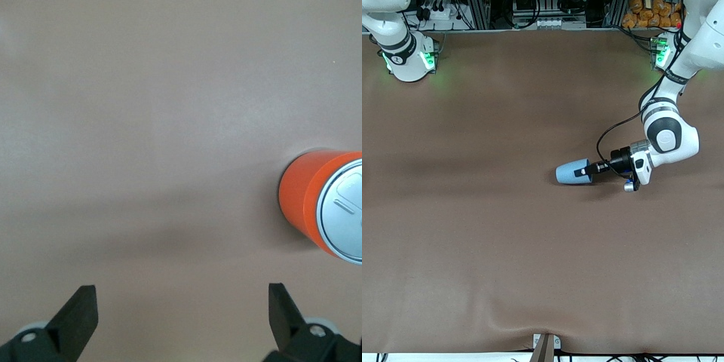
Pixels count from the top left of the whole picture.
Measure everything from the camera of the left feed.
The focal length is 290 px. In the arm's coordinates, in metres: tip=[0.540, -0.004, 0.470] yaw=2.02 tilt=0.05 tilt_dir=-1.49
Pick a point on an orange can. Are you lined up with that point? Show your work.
Orange can: at (335, 204)
Spot straight below the gripper: (205, 188)
Error right in the picture ~ 0.199 m
Error up in the picture ~ -0.002 m
Picture right, in the arm's axes = (cos(yaw), sin(yaw)) = (cos(2.02), sin(2.02)) = (-0.434, 0.901)
Picture up, in the arm's axes = (-sin(yaw), cos(yaw)) = (-0.901, -0.434)
Move = error right * picture right + error up * picture up = 0.199 * (-0.434, 0.901) + (-0.002) * (-0.901, -0.434) = (-0.085, 0.180) m
Target = tip + move = (0.540, -0.004) + (-0.085, 0.180) = (0.455, 0.176) m
Distance to move = sqrt((-0.085)**2 + 0.180**2) = 0.199 m
Lined up (within 0.02 m)? 0.199 >= 0.02, so no
